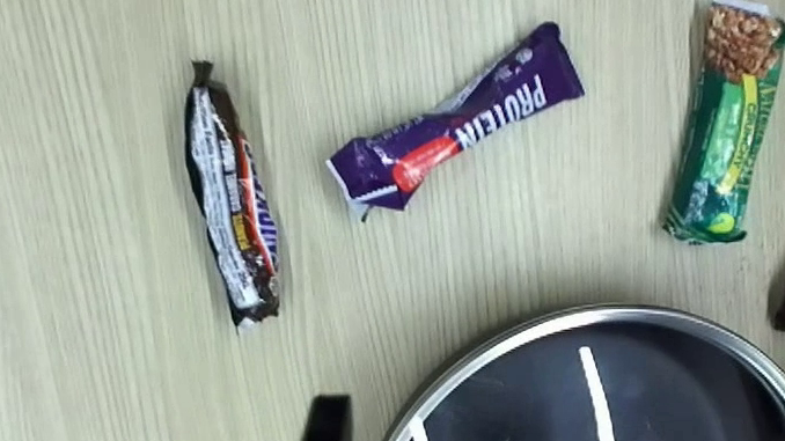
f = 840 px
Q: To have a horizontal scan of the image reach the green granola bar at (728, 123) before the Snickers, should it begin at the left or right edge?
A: right
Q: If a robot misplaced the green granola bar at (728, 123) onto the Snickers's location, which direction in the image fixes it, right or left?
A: right
